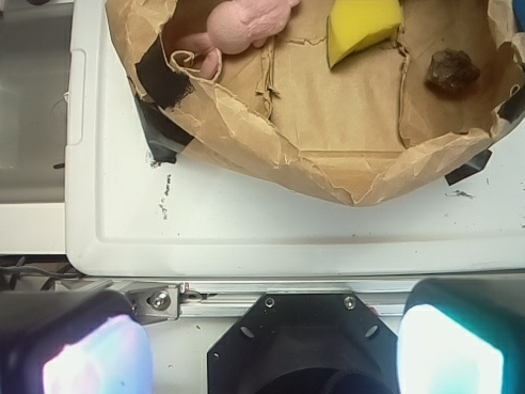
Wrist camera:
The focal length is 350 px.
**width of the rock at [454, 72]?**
Approx. 3.9 centimeters

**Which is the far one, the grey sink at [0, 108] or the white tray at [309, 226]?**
The grey sink

